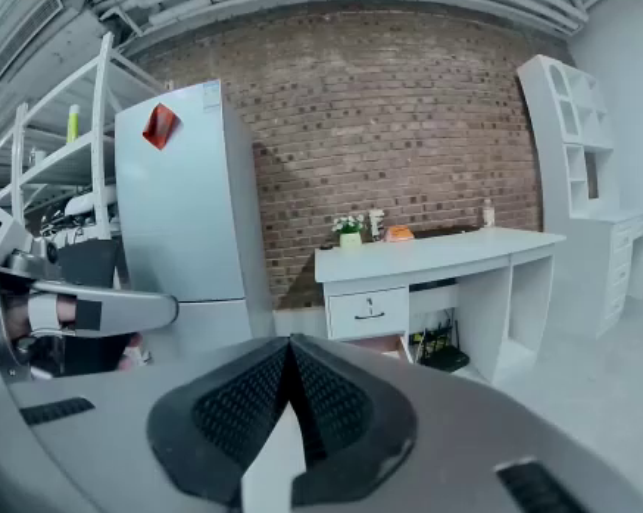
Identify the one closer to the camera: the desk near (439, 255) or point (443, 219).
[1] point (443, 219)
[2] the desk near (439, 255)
[2] the desk near (439, 255)

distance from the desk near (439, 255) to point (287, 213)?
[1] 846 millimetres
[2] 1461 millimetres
[1] 846 millimetres

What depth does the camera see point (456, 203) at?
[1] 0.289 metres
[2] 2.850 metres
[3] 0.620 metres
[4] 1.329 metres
[4] 1.329 metres

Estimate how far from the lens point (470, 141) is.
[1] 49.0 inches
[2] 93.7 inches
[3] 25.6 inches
[1] 49.0 inches

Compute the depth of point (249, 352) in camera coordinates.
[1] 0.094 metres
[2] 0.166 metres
[1] 0.094 metres

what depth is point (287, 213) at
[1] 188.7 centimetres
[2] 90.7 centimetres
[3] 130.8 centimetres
[3] 130.8 centimetres

